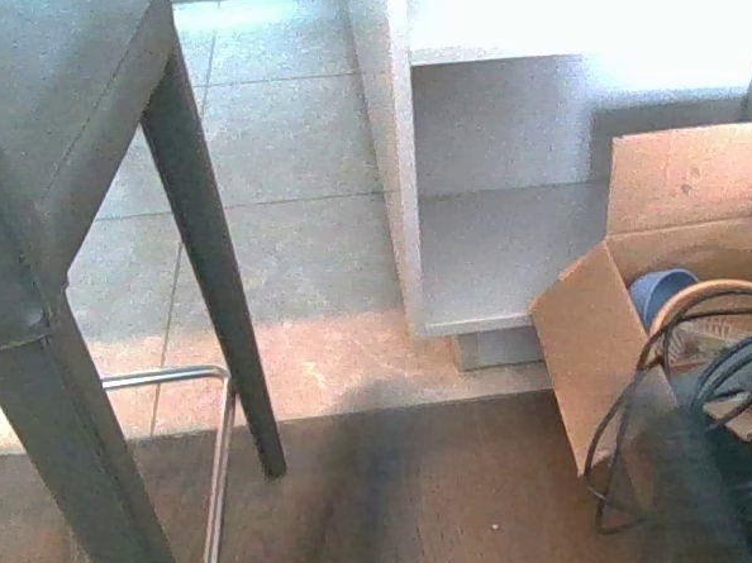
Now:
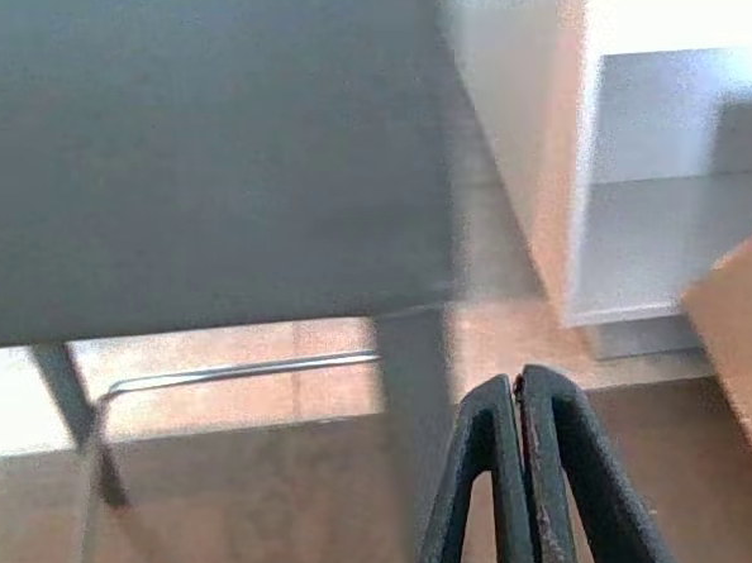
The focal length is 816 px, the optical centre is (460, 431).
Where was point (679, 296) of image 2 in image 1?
[530, 307]
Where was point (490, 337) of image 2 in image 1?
[359, 347]
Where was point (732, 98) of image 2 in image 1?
[603, 104]
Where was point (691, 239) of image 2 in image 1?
[565, 247]
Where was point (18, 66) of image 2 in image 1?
out of view
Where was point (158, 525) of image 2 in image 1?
out of view
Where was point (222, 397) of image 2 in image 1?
hidden
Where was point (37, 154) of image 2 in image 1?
out of view
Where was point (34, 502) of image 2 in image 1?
out of view
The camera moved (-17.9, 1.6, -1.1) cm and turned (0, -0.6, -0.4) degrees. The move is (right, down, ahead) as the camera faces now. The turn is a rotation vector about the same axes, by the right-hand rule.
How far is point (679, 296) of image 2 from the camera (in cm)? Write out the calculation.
In image 1: (530, 307)
Lens distortion: small
Without the rotation = (530, 307) rotated by (0, 0.6, 0.4) degrees = (539, 307)
Parallax in x = 539 - 679 = -140 px
Pixels from centre = 539 - 460 = 79 px
Depth = (focal length * move right - pixels from centre * move ahead) / parallax = (816 * (-17.9) - 79 * (-1.1)) / (-140) = (-14606.4 - (-86.9)) / (-140) = -14519.5 / (-140) = 103.7 cm
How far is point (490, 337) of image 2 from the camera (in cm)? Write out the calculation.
In image 1: (359, 347)
Lens distortion: small
Without the rotation = (359, 347) rotated by (0, 0.6, 0.4) degrees = (368, 346)
Parallax in x = 368 - 490 = -122 px
Pixels from centre = 368 - 460 = -92 px
Depth = (focal length * move right - pixels from centre * move ahead) / parallax = (816 * (-17.9) - (-92) * (-1.1)) / (-122) = (-14606.4 - 101.2) / (-122) = -14707.6 / (-122) = 120.6 cm
